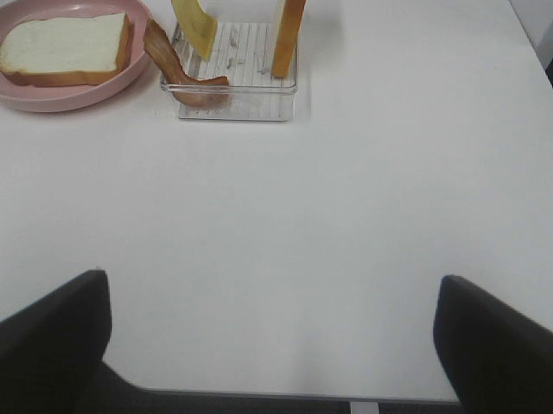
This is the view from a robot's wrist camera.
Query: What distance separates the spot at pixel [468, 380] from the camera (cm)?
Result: 10.5cm
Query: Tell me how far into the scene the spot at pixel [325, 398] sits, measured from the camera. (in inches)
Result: 11.8in
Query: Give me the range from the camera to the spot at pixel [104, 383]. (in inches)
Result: 12.1in
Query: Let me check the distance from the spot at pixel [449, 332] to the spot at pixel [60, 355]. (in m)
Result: 0.093m
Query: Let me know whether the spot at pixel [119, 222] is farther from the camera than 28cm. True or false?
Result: True
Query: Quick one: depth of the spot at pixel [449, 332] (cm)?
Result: 11.4cm
